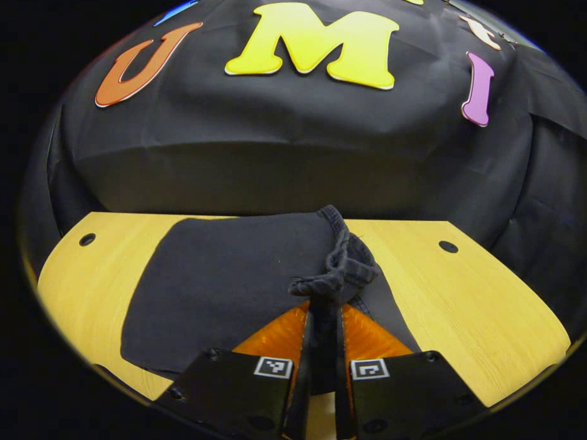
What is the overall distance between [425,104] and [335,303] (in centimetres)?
52.4

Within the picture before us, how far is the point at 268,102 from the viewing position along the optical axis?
33.3cm

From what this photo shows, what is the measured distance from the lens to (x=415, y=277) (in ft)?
1.01

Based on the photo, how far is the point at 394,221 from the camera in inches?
20.21

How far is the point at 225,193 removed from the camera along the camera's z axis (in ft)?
1.38

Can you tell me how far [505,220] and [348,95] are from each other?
907 millimetres

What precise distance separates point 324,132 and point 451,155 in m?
0.38

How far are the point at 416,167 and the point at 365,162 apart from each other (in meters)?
0.15

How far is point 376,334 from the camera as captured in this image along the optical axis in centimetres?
9.4

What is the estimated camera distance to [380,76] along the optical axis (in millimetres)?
317

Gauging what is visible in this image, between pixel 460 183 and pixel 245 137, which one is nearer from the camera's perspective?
pixel 245 137

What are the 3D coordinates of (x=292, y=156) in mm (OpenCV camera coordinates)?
(-6, -145, 397)

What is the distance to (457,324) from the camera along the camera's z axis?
19.4cm

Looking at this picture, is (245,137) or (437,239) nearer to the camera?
(245,137)

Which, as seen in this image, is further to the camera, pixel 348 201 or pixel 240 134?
pixel 348 201

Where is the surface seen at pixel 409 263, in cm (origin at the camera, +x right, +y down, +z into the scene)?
(22.5, 10.0, 34.6)

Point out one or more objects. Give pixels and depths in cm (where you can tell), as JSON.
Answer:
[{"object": "wooden worktop", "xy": [468, 310], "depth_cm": 21.8}, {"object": "dark jeans", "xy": [225, 277]}]

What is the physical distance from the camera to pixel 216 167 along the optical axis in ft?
1.27
